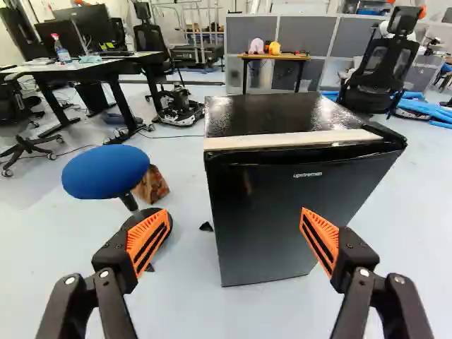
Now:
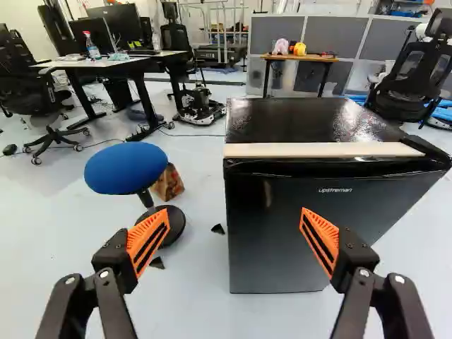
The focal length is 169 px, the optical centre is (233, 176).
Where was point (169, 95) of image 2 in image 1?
[146, 97]
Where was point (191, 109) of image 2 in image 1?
[170, 111]
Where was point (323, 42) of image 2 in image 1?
[296, 41]
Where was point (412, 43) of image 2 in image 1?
[376, 39]
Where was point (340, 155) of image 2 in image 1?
[312, 142]
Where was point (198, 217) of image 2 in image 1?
[185, 218]
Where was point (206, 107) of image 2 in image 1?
[186, 108]
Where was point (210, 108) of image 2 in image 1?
[190, 108]
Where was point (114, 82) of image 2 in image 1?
[86, 85]
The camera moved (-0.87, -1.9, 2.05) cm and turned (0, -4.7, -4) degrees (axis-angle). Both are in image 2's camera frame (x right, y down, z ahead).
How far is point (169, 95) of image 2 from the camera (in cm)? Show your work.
In image 1: (146, 97)
Lens distortion: small
Without the rotation = (146, 97) rotated by (0, 4.7, 4) degrees = (168, 95)
Disparity in x = 168 - 169 = -1 px, too small to triangulate
Depth by eye ≈ 329.9 cm
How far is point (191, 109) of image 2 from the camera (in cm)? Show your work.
In image 1: (170, 111)
Lens distortion: small
Without the rotation = (170, 111) rotated by (0, 4.7, 4) degrees = (190, 109)
Disparity in x = 190 - 191 = -1 px, too small to triangulate
Depth by eye ≈ 233.1 cm
